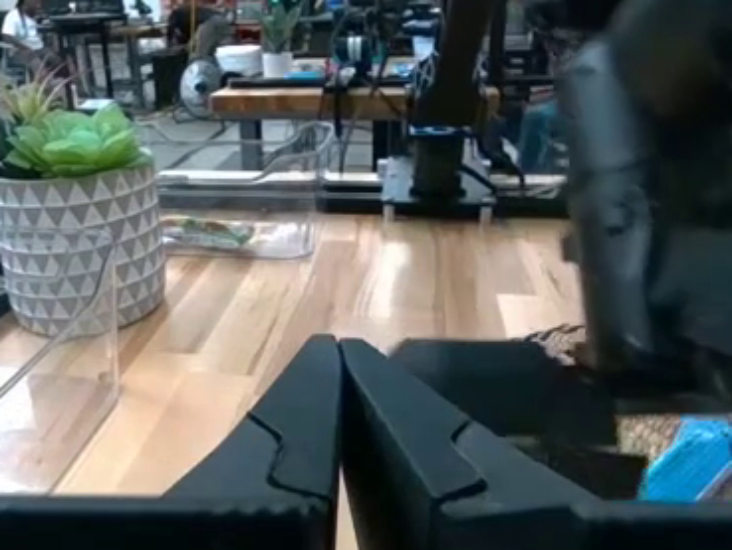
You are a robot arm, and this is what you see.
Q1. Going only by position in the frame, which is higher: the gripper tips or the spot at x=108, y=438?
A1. In the frame, the gripper tips appear higher than the spot at x=108, y=438.

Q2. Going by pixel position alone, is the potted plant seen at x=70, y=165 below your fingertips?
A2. No.

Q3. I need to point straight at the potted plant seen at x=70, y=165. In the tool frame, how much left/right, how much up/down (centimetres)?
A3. To line the gripper up with the potted plant seen at x=70, y=165 in its own frame, it should move 16.9 centimetres to the left and 3.9 centimetres down.

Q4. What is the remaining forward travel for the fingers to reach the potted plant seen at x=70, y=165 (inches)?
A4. The potted plant seen at x=70, y=165 is 14.3 inches ahead.

